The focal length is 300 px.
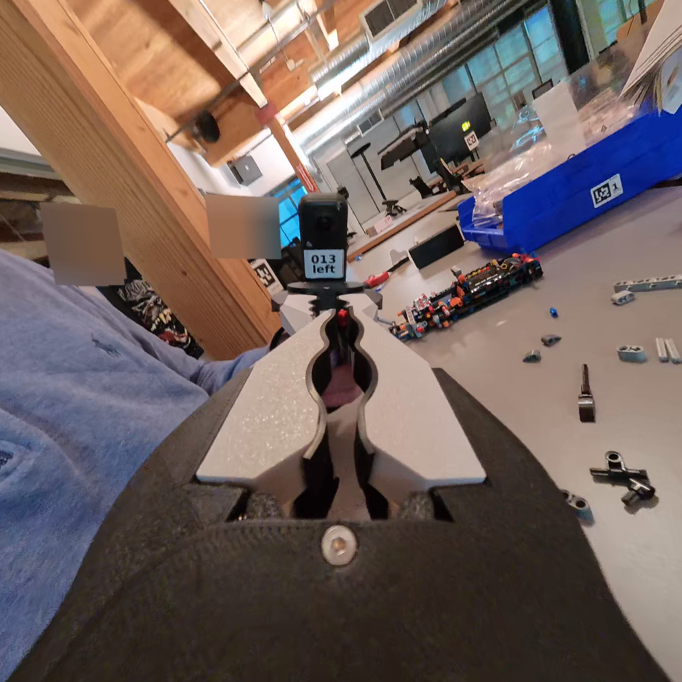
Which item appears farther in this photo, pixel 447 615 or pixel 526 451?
pixel 526 451

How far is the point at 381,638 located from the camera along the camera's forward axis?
0.040 metres

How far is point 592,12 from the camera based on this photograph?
178.93 inches

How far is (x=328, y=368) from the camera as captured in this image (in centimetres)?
10.8

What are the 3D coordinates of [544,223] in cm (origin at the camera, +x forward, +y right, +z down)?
(45.7, 31.4, -18.0)

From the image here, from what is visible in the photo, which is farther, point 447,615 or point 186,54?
point 186,54

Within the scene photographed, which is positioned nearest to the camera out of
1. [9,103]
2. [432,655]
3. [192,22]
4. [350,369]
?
[432,655]

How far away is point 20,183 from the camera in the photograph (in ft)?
8.157

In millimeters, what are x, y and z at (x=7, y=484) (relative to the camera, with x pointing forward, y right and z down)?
(162, -179, 77)

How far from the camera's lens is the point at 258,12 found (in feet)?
11.274

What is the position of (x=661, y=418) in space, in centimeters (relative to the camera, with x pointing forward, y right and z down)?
(17.9, 19.4, 4.7)

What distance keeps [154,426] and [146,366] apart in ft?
0.258

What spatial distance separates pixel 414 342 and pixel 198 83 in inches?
203.59

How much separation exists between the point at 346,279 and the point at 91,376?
1.157 m

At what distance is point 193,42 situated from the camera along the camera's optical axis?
328.4 cm

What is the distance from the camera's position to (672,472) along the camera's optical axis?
154mm

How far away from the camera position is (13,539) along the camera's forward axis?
155mm

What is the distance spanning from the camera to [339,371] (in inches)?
10.93

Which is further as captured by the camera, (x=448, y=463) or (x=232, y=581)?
(x=448, y=463)

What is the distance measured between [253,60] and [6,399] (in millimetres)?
5651

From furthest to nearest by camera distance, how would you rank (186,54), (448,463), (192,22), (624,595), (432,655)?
(186,54) → (192,22) → (624,595) → (448,463) → (432,655)

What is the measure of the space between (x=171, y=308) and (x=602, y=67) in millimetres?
863

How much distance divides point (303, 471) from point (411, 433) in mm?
27
